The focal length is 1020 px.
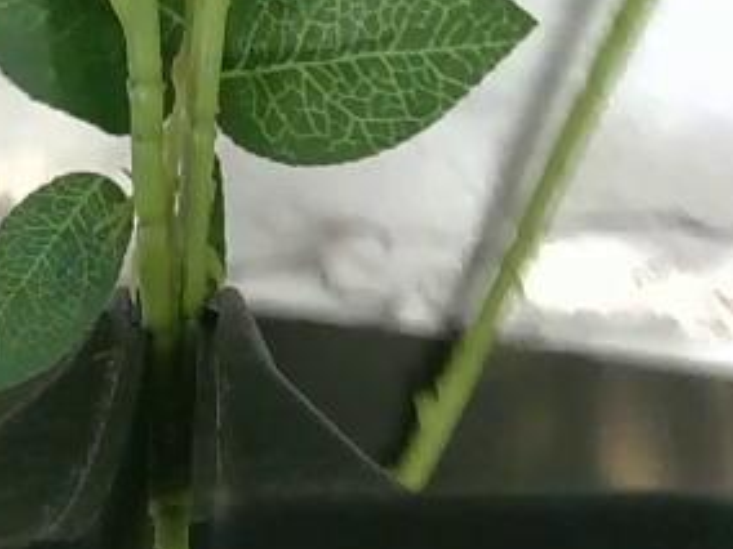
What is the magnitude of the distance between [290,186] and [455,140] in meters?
0.029

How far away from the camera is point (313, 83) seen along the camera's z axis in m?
0.125

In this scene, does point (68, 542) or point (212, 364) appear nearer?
point (68, 542)

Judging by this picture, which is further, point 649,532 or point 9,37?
point 9,37

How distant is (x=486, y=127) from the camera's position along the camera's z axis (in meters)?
0.172

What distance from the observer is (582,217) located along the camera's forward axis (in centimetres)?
17.9

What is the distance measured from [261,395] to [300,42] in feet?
0.151

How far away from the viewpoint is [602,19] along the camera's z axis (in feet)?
0.545

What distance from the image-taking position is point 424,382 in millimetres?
189

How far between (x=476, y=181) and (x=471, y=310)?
24mm

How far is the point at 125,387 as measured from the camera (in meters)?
0.102

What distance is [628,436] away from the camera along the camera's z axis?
0.644 feet

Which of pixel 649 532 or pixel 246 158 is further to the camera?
pixel 246 158

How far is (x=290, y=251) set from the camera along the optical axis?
179 mm

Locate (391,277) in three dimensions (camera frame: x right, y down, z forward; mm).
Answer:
(4, 0, 182)

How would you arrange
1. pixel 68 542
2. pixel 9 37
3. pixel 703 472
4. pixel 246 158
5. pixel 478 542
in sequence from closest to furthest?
pixel 478 542 < pixel 68 542 < pixel 9 37 < pixel 246 158 < pixel 703 472

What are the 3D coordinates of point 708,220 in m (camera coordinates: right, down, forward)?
(0.057, -0.010, 0.180)

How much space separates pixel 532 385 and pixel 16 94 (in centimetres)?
10.5

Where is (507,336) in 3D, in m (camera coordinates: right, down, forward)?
(0.024, 0.011, 0.187)

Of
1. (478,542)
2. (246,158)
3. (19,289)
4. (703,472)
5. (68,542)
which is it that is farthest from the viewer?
(703,472)

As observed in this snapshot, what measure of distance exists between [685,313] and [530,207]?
0.035 metres

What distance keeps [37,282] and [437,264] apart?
0.232ft

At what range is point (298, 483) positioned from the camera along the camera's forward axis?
81 mm
